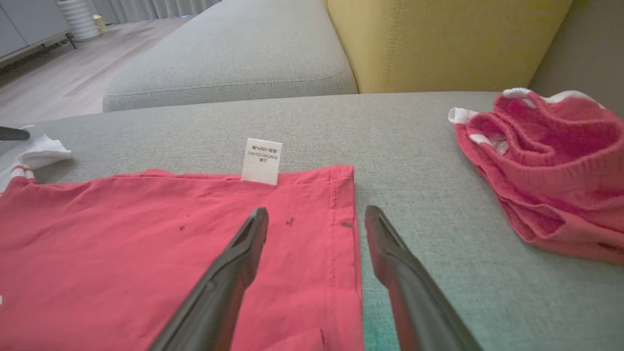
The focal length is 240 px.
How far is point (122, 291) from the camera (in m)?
0.14
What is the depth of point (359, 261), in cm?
14.4
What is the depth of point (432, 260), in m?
0.15
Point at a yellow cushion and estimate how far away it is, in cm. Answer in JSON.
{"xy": [438, 39], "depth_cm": 37.5}
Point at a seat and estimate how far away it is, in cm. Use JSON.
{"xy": [432, 163], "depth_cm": 20.6}
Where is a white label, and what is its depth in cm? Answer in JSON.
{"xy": [263, 161], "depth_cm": 18.1}
